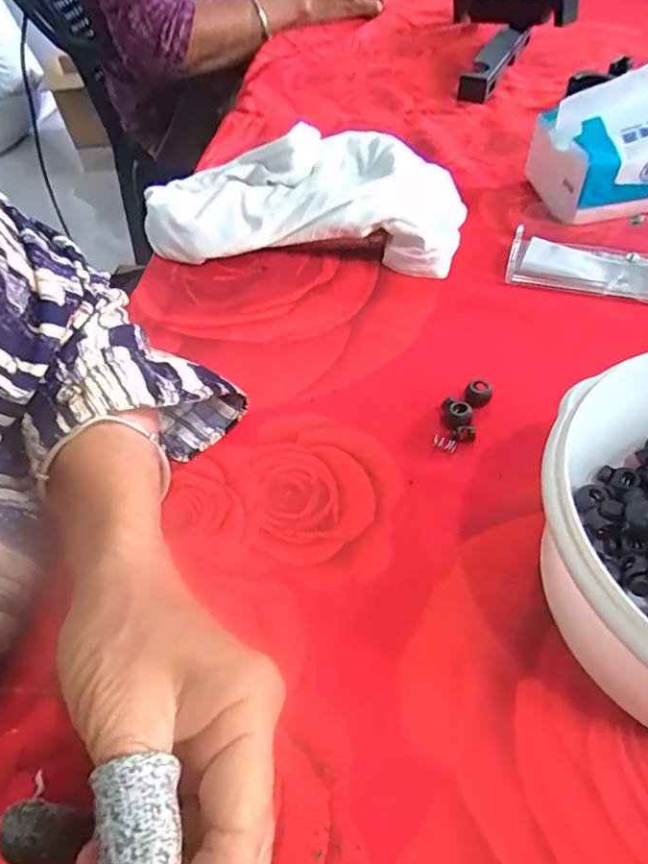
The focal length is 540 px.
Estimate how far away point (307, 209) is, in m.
0.386
